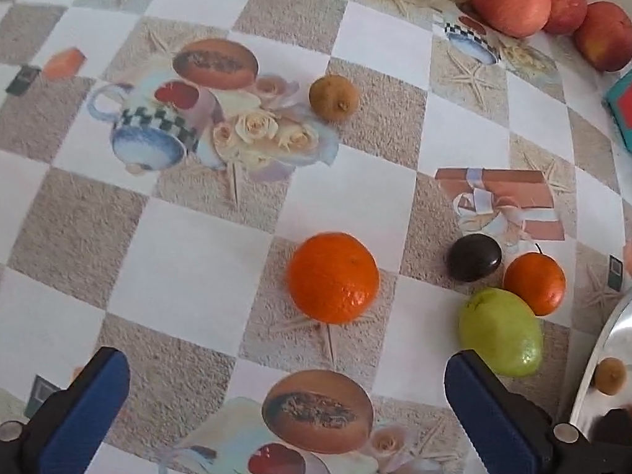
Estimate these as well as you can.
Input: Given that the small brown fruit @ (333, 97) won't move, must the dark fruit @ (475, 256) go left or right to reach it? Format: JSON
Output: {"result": "left"}
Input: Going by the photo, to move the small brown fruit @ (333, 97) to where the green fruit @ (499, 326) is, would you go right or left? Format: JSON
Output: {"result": "right"}
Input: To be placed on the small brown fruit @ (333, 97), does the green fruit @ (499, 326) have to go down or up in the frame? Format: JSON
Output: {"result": "up"}
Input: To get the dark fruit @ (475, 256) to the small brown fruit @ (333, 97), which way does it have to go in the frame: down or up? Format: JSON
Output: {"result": "up"}
